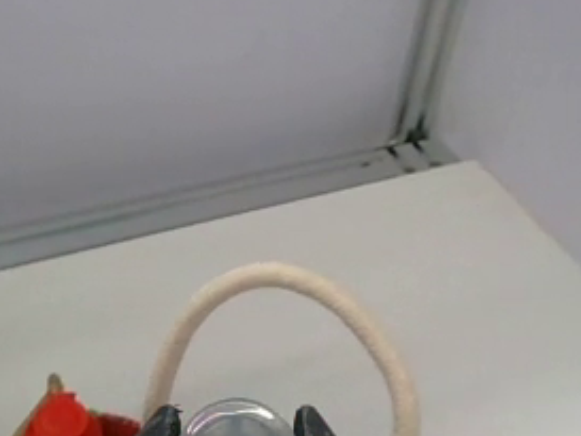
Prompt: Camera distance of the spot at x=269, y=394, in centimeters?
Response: Its depth is about 57.4 centimeters.

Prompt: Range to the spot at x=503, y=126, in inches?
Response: Roughly 30.3 inches.

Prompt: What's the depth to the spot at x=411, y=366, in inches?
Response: Maybe 24.0 inches.

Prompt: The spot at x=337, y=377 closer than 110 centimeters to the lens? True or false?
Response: true

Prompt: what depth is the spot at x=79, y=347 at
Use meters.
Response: 0.585 meters or so.

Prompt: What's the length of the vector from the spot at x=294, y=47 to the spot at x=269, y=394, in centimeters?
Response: 33.1 centimeters or so.

